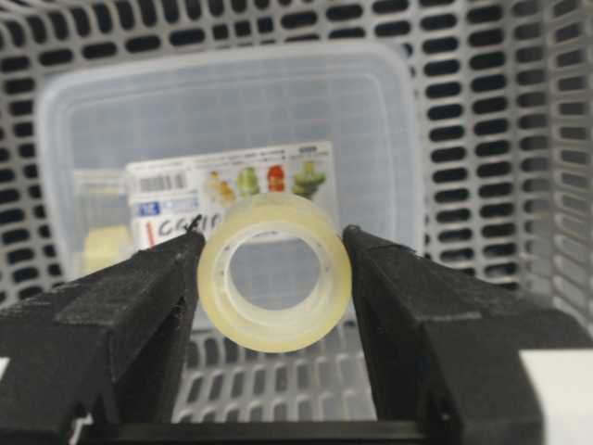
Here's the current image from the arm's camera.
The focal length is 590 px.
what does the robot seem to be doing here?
it seems to be putting a roll of tape into a plastic container or taking it out.
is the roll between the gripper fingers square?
no, it's round
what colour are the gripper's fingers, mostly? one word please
black
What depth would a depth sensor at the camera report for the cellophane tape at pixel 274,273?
343 mm
